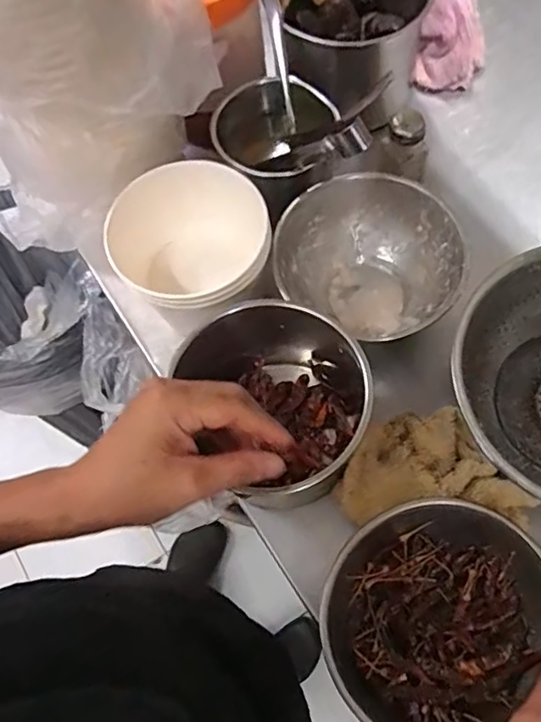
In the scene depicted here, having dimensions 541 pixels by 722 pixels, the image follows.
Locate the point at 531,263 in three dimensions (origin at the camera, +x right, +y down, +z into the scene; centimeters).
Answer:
(21.8, -7.8, 45.2)

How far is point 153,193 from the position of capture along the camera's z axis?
21.04 inches

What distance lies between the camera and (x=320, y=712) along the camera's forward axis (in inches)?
44.47

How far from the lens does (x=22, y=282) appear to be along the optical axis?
1220 millimetres

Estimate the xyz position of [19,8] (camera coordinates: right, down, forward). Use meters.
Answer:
(-0.155, -0.219, 0.400)

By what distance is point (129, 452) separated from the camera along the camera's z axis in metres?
0.32

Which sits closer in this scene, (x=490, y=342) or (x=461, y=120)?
(x=490, y=342)

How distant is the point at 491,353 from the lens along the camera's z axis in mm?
473

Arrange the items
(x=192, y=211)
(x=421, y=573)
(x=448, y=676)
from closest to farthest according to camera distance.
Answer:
(x=448, y=676), (x=421, y=573), (x=192, y=211)

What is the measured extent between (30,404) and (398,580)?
0.79 meters

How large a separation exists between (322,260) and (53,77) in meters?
0.26

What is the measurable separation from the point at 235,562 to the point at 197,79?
3.528 feet

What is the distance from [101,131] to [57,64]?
5.5cm

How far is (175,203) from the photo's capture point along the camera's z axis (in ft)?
1.79

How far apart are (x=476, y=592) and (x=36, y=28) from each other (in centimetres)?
50.6

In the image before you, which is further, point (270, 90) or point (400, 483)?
point (270, 90)

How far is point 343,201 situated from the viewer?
551 mm

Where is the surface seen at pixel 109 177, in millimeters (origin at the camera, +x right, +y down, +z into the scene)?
(-138, -156, 532)

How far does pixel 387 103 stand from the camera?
623mm

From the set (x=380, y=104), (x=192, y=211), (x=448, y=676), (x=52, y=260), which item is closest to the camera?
(x=448, y=676)

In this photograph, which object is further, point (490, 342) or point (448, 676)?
point (490, 342)

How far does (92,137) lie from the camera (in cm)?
48.5

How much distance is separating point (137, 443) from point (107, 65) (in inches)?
11.45
